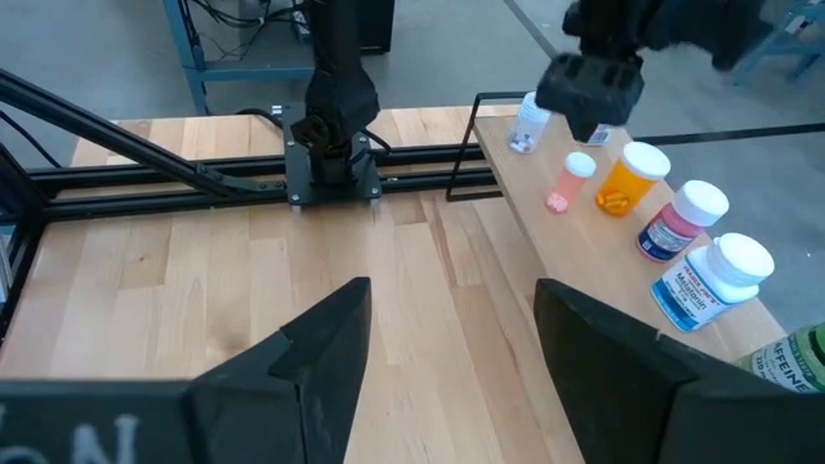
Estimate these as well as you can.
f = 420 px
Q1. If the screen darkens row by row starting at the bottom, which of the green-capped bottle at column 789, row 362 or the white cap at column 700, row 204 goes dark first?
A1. the green-capped bottle

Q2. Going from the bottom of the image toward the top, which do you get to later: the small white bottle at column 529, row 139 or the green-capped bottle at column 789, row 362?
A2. the small white bottle

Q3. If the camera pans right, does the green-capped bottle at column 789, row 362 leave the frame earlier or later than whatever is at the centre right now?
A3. later

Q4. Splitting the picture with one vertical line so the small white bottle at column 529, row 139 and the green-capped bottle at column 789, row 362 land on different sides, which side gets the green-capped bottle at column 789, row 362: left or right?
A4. right

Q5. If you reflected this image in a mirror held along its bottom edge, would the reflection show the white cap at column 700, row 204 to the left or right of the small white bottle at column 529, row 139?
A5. right

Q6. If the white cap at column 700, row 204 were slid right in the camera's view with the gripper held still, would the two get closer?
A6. no

